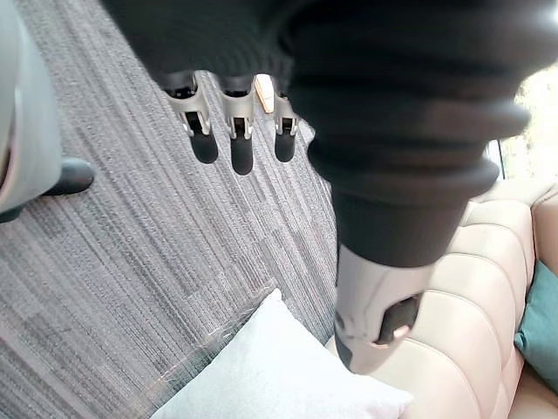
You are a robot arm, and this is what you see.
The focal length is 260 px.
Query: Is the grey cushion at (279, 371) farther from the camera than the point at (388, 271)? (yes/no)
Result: Yes
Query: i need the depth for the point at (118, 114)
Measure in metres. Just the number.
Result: 0.515
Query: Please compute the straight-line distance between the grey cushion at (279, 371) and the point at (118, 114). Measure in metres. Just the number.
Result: 0.595
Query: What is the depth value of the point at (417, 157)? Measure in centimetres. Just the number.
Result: 5.3
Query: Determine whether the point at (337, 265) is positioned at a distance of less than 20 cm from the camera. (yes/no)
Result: Yes
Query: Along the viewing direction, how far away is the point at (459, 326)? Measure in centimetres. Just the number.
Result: 65.2
